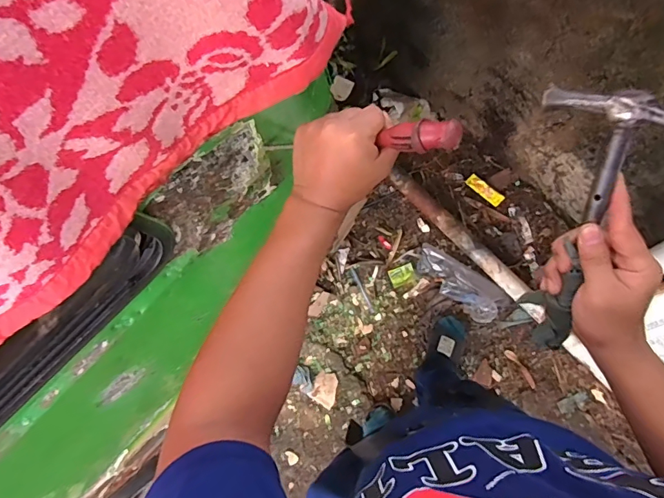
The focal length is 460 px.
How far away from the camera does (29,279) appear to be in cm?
37.0

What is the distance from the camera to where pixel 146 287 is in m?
0.530

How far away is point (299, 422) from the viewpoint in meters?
1.336

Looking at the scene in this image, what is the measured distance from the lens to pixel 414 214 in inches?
56.00

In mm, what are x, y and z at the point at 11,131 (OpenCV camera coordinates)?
(-207, -76, 302)

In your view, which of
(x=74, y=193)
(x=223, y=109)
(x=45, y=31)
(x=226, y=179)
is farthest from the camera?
(x=226, y=179)

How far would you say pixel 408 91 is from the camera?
4.889 ft

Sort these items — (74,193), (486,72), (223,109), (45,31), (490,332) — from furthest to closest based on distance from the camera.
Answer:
(490,332)
(486,72)
(223,109)
(74,193)
(45,31)

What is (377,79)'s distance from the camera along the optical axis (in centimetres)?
150.9

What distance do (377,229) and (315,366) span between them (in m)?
0.464

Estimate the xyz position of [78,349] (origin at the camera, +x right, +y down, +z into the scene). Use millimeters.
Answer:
(-277, 110, 509)

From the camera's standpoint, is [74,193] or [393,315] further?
[393,315]

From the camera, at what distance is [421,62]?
1364 mm

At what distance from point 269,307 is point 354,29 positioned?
1.334 m

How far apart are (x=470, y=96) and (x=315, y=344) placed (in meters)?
0.861

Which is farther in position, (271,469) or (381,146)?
(381,146)

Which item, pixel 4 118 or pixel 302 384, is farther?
pixel 302 384

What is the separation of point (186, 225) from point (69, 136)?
0.595 ft

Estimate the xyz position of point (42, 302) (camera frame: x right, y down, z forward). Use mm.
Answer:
(-244, 46, 393)

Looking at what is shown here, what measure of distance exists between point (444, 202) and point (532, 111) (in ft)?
1.223

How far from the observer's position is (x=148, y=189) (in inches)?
16.13

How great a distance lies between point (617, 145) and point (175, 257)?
445 mm

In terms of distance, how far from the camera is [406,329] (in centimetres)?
138.3
